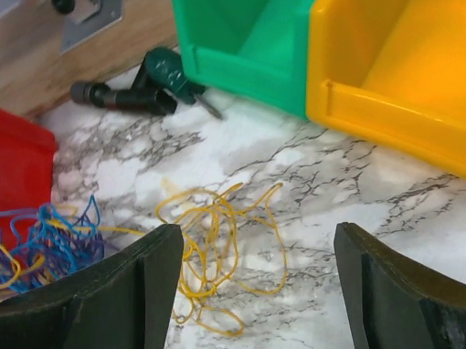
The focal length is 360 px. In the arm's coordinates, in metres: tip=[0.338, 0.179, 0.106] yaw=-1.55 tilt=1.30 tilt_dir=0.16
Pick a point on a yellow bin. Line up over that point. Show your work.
Yellow bin: at (435, 59)
Where the gripper would land: (326, 267)
Error right in the image ≈ 0.086 m
Error up in the image ≈ 0.124 m
Image right, in the arm's axes = (cos(yaw), sin(yaw)) = (cos(-1.55), sin(-1.55)) = (0.021, -1.000)
Image up, in the arm's axes = (-sin(yaw), cos(yaw)) = (1.000, 0.021)
Move = error right · image right + error up · image up = 0.086 · (0.021, -1.000) + 0.124 · (1.000, 0.021) = (0.126, -0.083) m
New position = tip + move = (0.338, 0.179) + (0.126, -0.083) = (0.464, 0.096) m
Length of the move = √(0.126² + (-0.083)²) = 0.151 m
Lined up already (within 0.02 m)? 0.151 ≥ 0.02, so no
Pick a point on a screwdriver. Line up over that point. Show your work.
Screwdriver: at (163, 62)
Where the gripper would land: (326, 267)
Error right in the image ≈ -0.122 m
Error up in the image ≈ 0.180 m
Image right, in the arm's axes = (cos(yaw), sin(yaw)) = (cos(-1.55), sin(-1.55)) = (0.021, -1.000)
Image up, in the arm's axes = (-sin(yaw), cos(yaw)) = (1.000, 0.021)
Move = error right · image right + error up · image up = -0.122 · (0.021, -1.000) + 0.180 · (1.000, 0.021) = (0.177, 0.126) m
New position = tip + move = (0.338, 0.179) + (0.177, 0.126) = (0.515, 0.305) m
Length of the move = √(0.177² + 0.126²) = 0.217 m
Lined up already (within 0.02 m)? 0.217 ≥ 0.02, so no
